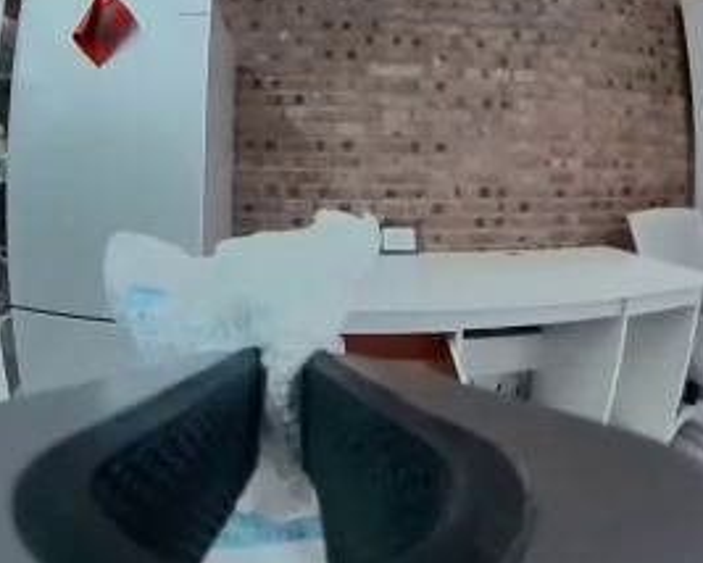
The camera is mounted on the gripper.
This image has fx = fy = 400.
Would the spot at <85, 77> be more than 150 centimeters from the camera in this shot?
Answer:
No.
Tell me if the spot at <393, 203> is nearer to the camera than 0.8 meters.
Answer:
No.
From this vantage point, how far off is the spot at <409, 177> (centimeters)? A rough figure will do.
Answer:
It's about 149 centimeters away.
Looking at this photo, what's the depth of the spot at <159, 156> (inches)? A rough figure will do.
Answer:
Roughly 31 inches from the viewpoint.
